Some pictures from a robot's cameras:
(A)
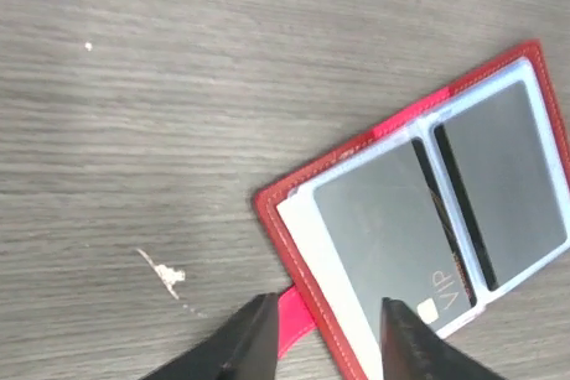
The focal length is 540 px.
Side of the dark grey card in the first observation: right.
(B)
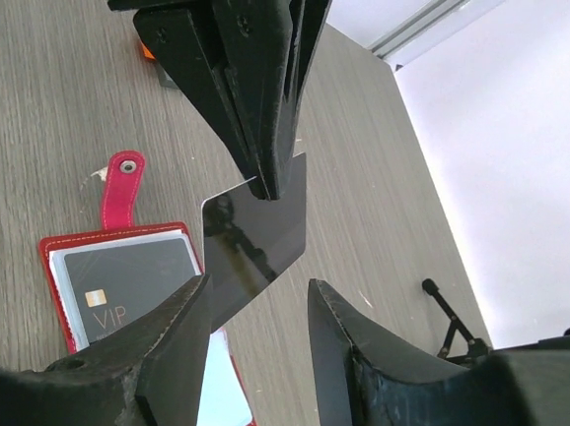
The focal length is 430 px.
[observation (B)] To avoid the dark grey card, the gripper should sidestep right.
